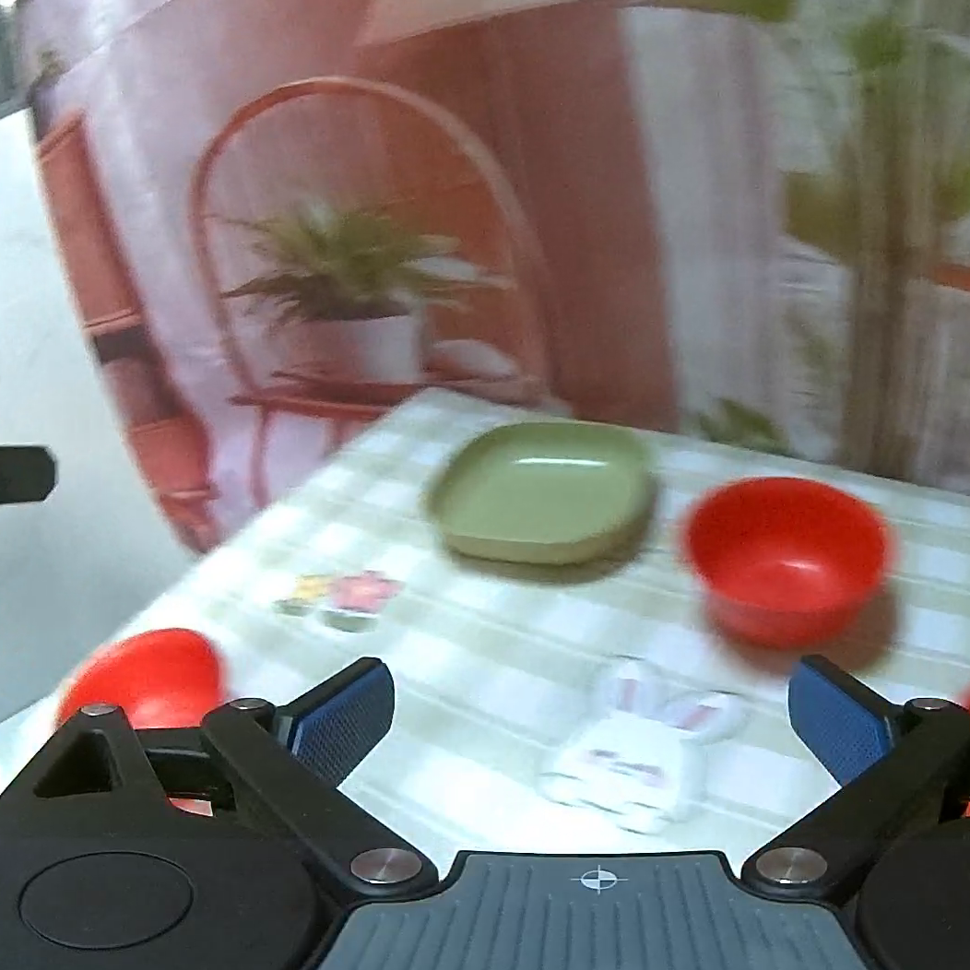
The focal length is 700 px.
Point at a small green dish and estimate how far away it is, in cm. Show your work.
Pixel: (538, 492)
Endpoints: (427, 493), (652, 493)
Size in pixels = 652 - 427 = 225 px
Actual size ≈ 15.7 cm
Depth = focal length · actual size / size in pixels = 700 · 15.7 / 225 = 48.8 cm
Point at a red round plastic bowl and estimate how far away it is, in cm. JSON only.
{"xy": [163, 675], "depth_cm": 34.6}
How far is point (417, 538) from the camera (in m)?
0.482
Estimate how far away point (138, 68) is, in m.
0.527
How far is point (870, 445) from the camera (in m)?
0.539
